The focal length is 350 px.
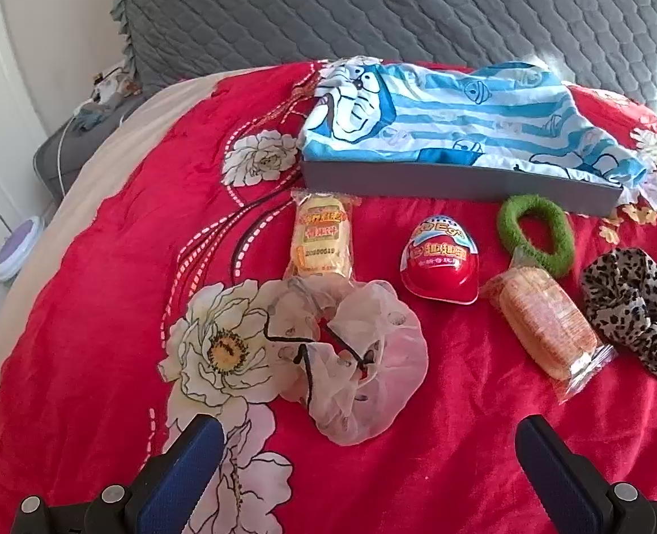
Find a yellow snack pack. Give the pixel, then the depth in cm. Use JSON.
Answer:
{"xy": [321, 240], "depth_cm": 25.8}

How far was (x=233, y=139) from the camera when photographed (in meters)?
0.42

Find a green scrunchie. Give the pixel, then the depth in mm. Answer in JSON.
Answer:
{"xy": [537, 234], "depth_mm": 241}

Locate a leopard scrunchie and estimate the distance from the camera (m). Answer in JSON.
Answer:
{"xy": [641, 308], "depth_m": 0.150}

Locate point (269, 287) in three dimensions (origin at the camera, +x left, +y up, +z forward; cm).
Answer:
(4.4, -1.5, 26.0)

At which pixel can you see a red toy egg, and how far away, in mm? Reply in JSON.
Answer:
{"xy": [440, 263], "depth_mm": 211}

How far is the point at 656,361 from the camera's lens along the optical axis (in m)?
0.14

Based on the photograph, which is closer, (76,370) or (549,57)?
(76,370)

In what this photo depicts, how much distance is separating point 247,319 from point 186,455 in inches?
6.53

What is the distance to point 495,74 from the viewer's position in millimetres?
365

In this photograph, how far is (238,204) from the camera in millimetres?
333

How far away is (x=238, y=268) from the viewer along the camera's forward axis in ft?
0.91

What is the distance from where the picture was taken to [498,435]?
0.525 feet

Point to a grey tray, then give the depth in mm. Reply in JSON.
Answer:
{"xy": [457, 183], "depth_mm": 274}

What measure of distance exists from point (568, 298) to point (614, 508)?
163mm

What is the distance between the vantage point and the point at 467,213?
273mm

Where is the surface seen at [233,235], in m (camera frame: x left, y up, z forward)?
(0.085, 0.029, 0.304)

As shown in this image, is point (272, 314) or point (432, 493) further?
point (272, 314)

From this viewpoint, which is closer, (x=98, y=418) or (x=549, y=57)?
(x=98, y=418)

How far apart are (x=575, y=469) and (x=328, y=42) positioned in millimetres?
772

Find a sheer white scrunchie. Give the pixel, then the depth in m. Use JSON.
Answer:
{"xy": [347, 350], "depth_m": 0.174}

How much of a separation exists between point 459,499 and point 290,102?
503mm

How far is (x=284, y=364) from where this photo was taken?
0.21m
